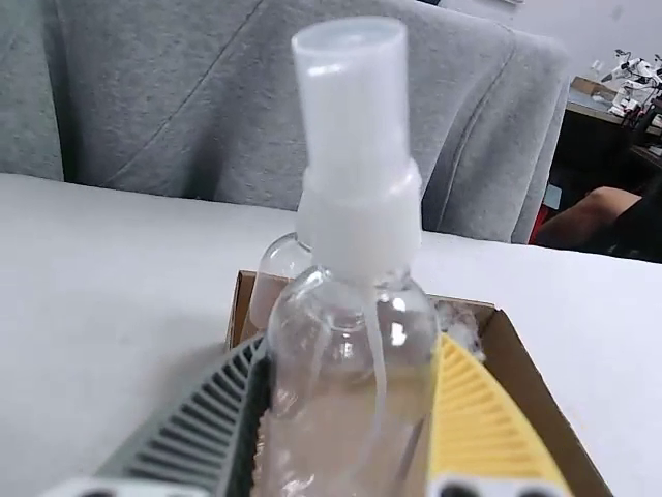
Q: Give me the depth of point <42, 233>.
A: 351 mm
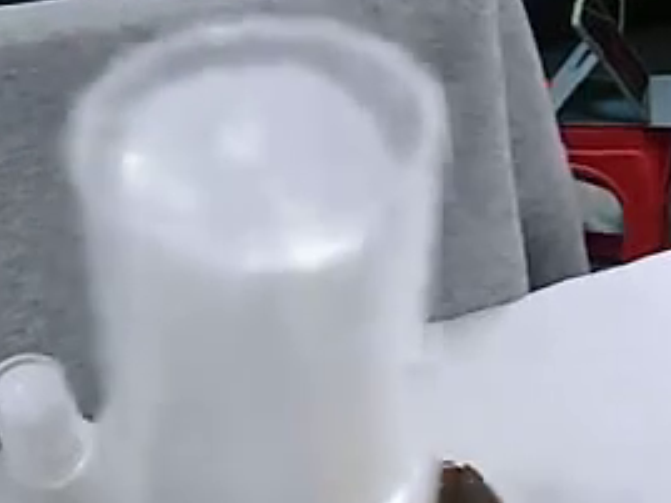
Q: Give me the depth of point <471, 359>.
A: 557 mm
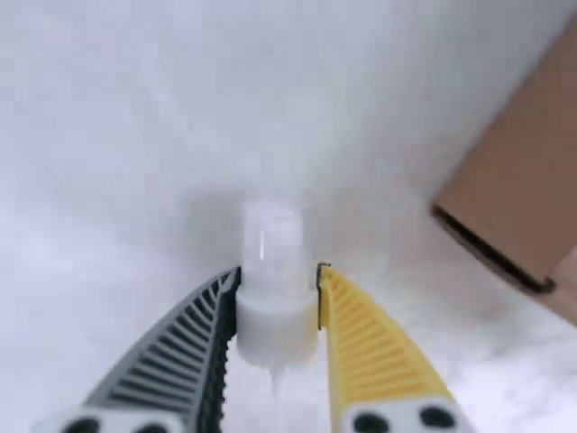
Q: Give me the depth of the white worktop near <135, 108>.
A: 118 mm
